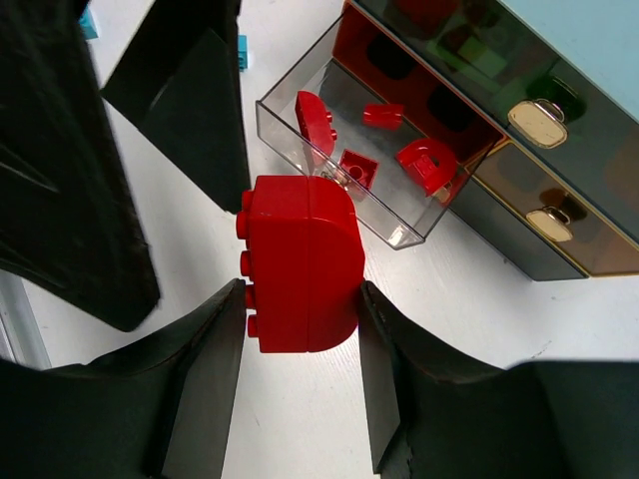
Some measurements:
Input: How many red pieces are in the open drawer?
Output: Four red pieces
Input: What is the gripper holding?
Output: A red toy brick
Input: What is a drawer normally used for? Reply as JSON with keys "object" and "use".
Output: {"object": "drawer", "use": "storing small items"}
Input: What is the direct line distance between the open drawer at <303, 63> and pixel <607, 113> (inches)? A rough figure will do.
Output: 8 in.
